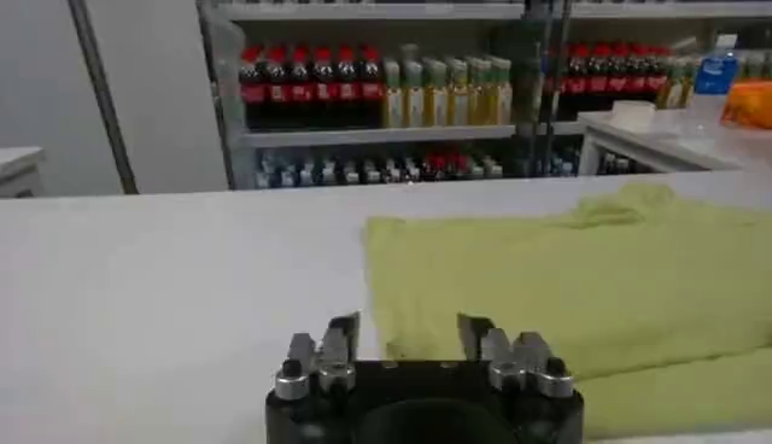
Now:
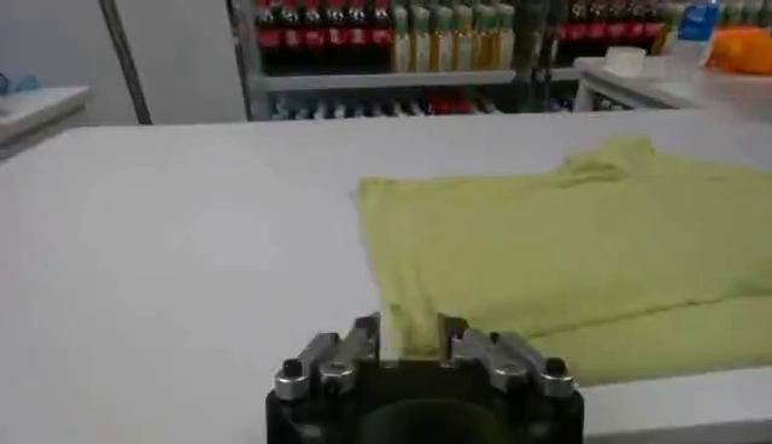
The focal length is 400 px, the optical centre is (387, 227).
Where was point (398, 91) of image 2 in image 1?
[391, 146]
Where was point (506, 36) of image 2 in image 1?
[503, 91]
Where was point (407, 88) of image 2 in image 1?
[401, 143]
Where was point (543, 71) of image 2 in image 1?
[545, 126]
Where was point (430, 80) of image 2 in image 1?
[425, 135]
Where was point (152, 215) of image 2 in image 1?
[23, 341]
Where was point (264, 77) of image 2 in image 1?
[248, 134]
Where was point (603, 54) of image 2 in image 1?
[609, 109]
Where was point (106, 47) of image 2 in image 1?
[90, 103]
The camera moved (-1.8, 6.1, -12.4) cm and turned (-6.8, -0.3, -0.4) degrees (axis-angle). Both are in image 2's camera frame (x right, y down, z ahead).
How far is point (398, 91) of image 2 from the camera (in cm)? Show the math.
Same point in image 1: (391, 146)
Lens distortion: small
Without the rotation = (391, 146) rotated by (6.8, 0.3, 0.4) degrees = (394, 95)
Shift in x = 394 - 398 = -4 px, too small to triangulate
Estimated depth ≈ 159.3 cm
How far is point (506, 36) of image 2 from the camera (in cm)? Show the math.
Same point in image 1: (503, 91)
Lens distortion: small
Without the rotation = (503, 91) rotated by (6.8, 0.3, 0.4) degrees = (512, 36)
Shift in x = 512 - 506 = 6 px, too small to triangulate
Estimated depth ≈ 135.6 cm
